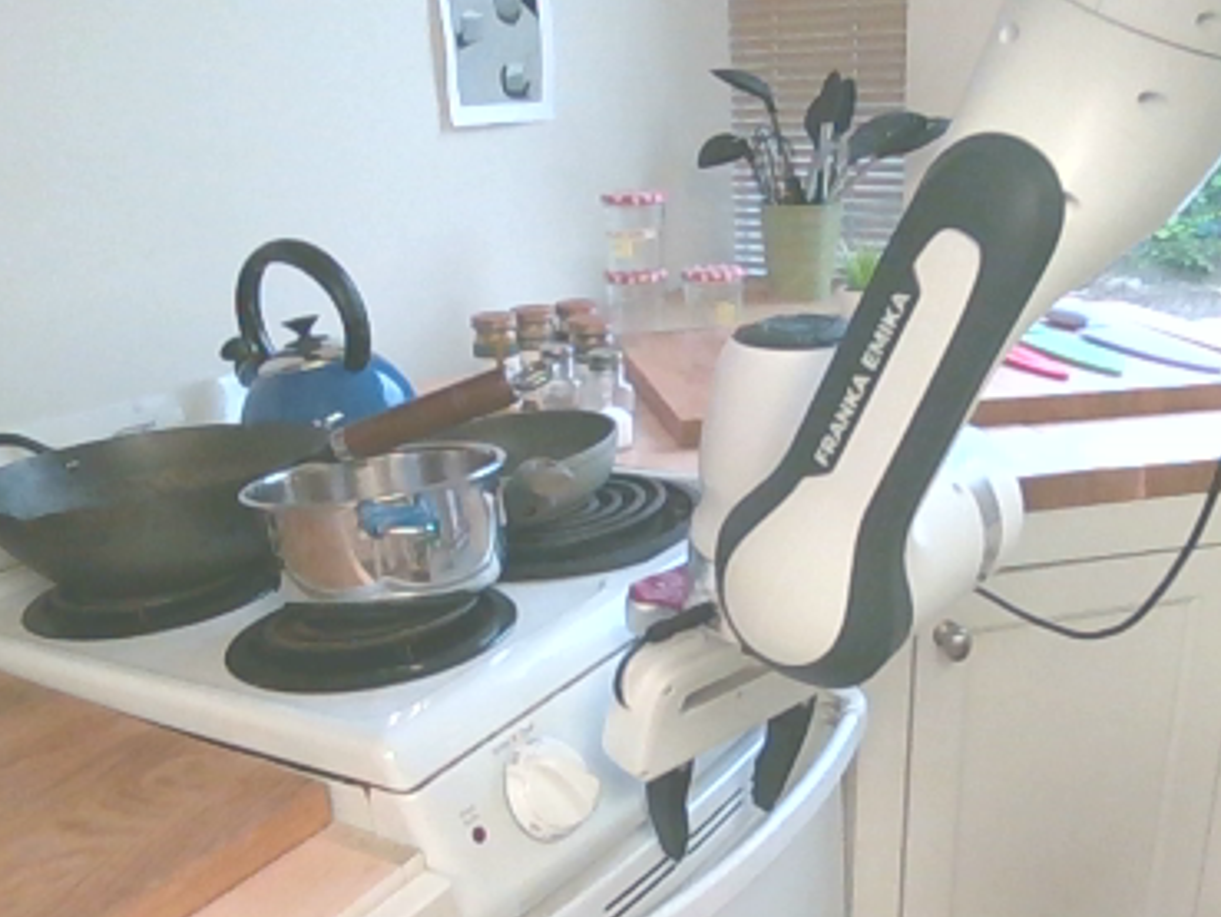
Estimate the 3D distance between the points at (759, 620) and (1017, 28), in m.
0.271
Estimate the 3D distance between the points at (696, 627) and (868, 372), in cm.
23.0
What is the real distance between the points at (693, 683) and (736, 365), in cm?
18.2
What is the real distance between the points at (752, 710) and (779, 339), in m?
0.237
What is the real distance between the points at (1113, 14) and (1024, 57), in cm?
3.8
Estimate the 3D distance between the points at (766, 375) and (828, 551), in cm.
13.1
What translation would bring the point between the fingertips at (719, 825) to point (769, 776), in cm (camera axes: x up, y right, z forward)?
3.2, 3.4, 0.8
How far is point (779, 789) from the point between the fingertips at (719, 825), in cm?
4.8
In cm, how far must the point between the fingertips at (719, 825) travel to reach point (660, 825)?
5.7
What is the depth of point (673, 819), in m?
0.815
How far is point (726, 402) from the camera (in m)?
0.686
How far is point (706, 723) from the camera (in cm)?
77.2
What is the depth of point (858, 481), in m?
0.567
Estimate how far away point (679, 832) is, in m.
0.822
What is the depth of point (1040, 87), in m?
0.509
